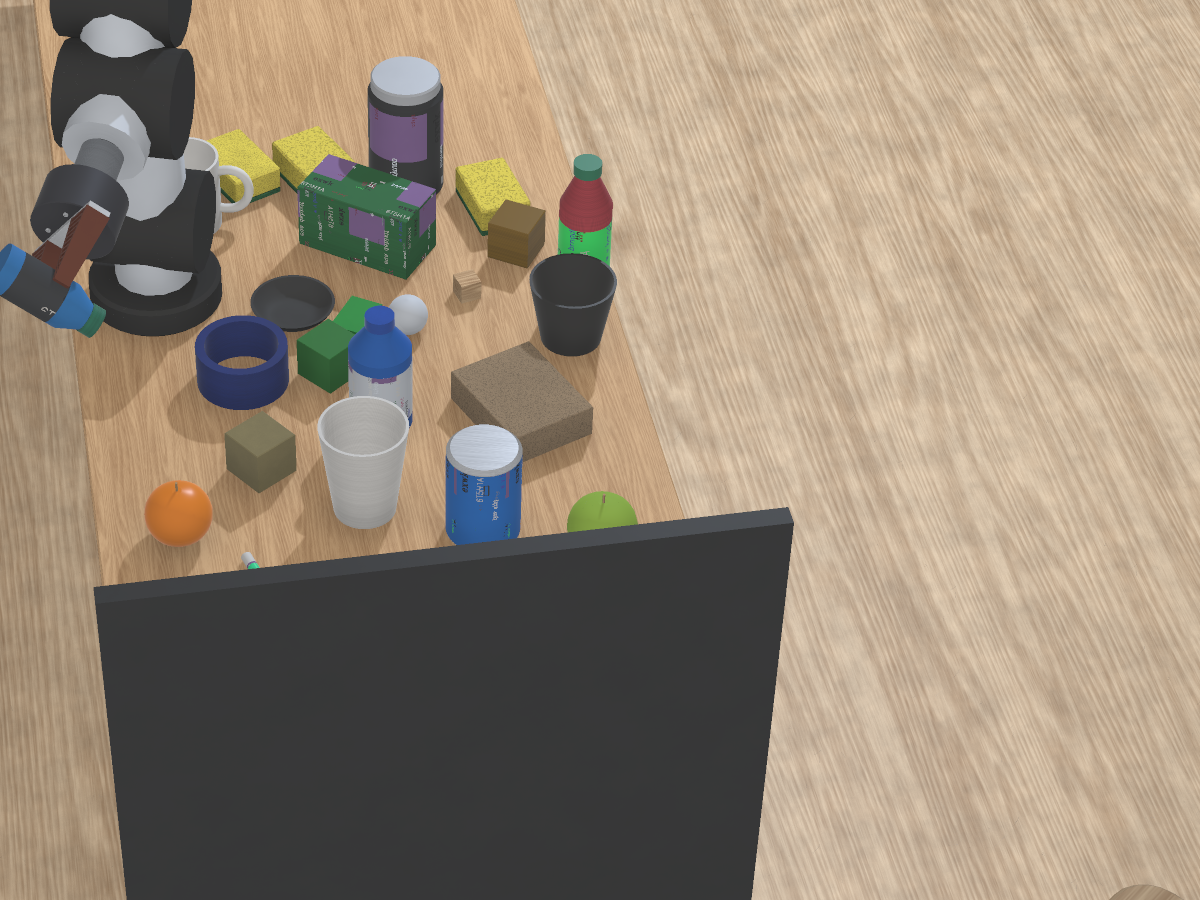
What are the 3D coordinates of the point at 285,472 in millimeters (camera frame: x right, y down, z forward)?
(-315, 23, 2985)

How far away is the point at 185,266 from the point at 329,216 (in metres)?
0.20

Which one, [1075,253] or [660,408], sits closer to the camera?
[660,408]

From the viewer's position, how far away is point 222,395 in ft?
10.02

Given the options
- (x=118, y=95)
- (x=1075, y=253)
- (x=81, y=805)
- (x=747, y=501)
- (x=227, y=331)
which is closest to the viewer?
(x=118, y=95)

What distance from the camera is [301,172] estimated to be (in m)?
3.30

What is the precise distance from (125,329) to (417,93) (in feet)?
1.34

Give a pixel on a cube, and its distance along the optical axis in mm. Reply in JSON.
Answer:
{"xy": [467, 286], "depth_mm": 3192}

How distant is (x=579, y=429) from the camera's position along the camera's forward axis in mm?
3040

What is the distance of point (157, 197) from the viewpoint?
3049 mm

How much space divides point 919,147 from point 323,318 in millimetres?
1662

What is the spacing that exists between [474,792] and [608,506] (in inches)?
13.03

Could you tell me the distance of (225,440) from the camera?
2968 millimetres

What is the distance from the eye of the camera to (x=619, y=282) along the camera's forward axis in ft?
14.11

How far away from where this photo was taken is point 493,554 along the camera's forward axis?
2.52m

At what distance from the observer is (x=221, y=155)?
10.913 ft

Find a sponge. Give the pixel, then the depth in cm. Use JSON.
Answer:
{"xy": [248, 161], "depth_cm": 332.0}

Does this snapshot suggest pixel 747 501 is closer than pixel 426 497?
No

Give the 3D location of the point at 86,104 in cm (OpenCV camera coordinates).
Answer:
(-48.8, -32.8, 283.7)
